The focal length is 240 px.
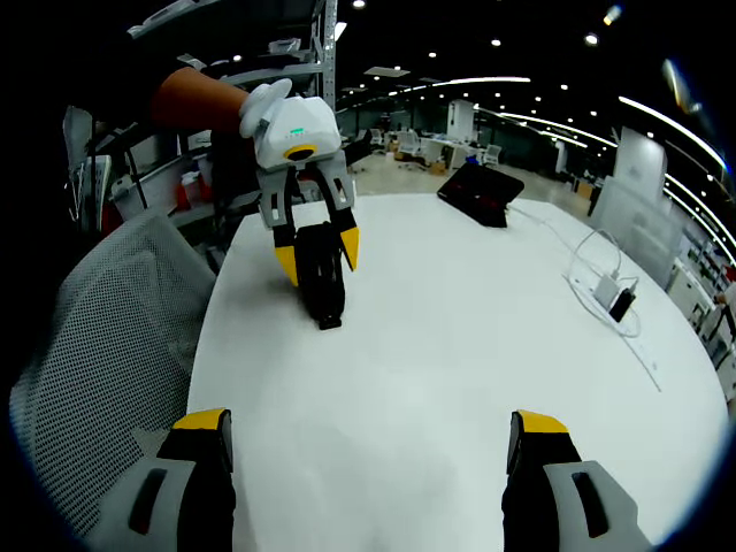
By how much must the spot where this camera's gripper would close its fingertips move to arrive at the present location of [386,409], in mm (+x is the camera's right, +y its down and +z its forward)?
(10, 35, 58)

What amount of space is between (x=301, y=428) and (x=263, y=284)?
20.9cm

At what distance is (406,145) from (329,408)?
4.774 m

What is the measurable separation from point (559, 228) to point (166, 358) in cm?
89.7

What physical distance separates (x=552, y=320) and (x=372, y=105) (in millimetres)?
6243

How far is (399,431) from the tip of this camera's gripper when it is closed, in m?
0.067

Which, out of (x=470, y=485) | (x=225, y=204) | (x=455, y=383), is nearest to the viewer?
(x=470, y=485)

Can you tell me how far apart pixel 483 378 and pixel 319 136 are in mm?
263

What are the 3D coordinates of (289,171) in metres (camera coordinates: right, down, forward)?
(-0.082, -0.123, 0.216)

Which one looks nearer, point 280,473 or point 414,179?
point 280,473

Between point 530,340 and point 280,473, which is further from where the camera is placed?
point 530,340

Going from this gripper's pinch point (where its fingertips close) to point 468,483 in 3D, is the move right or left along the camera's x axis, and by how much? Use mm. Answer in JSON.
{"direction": "right", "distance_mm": 70}

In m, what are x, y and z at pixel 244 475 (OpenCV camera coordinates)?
(-0.097, 0.141, 0.129)

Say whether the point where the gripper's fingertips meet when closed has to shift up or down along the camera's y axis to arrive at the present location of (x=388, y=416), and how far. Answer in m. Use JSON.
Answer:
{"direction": "down", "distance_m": 0.039}

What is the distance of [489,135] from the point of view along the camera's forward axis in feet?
14.176

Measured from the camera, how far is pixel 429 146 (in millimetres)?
3773

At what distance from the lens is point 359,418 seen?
0.584 ft

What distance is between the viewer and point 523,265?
14.33 inches

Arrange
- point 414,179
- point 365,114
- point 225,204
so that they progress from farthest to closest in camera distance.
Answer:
1. point 365,114
2. point 414,179
3. point 225,204

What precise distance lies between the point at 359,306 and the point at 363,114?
20.137 ft

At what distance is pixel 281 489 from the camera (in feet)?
0.412

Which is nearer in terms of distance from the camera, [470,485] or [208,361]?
[470,485]

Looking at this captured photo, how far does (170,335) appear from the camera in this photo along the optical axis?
216 mm

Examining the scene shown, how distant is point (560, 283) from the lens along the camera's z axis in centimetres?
32.7

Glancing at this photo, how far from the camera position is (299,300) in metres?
0.287

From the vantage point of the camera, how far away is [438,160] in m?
3.876

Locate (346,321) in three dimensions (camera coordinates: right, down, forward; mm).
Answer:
(-25, 31, 261)
